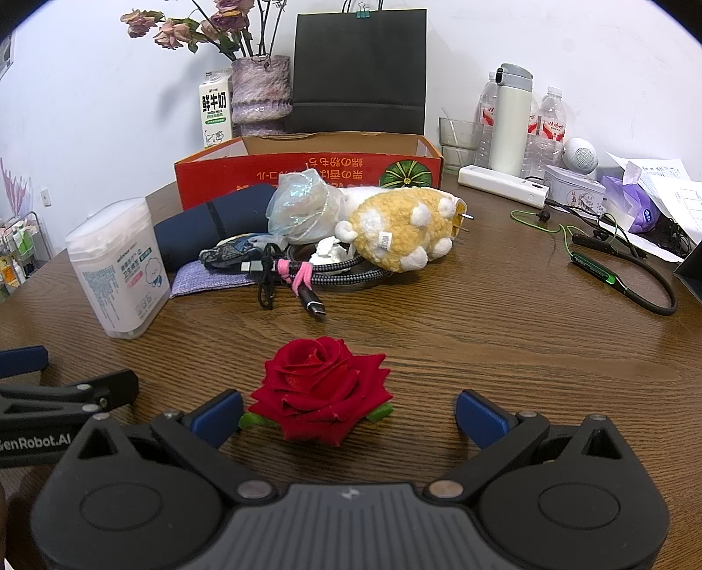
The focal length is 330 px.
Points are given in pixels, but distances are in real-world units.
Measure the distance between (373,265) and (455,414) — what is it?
5.19 inches

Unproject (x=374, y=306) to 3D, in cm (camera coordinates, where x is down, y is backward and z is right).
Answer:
(-0.7, -22.6, 1.6)

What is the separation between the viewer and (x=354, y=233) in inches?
8.57

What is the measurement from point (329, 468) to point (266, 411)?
1.48 inches

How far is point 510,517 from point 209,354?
185 millimetres

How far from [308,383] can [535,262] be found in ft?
0.877

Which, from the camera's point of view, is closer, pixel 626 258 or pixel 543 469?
pixel 543 469

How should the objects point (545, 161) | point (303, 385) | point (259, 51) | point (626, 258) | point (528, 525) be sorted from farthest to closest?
point (545, 161) > point (259, 51) > point (626, 258) > point (303, 385) > point (528, 525)

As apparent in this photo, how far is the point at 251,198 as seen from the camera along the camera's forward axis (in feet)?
0.952

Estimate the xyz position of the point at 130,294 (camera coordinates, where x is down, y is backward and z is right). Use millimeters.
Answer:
(-15, -181, -147)

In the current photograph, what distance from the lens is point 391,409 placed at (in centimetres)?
15.6

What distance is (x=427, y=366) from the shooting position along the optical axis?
7.18 inches

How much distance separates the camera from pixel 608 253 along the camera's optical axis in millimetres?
324

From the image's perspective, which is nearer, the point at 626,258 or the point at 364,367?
the point at 364,367

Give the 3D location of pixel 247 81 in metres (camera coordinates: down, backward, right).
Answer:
(-0.470, -0.504, -0.209)

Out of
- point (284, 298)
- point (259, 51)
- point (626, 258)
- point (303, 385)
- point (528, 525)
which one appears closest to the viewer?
point (528, 525)

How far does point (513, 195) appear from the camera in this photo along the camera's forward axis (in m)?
0.444

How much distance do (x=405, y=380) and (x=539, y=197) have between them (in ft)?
1.366

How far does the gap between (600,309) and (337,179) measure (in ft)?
1.000

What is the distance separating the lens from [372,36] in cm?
43.2

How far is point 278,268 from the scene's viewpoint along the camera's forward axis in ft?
0.739

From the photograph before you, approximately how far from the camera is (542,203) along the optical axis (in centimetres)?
41.9

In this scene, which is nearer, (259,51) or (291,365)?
(291,365)
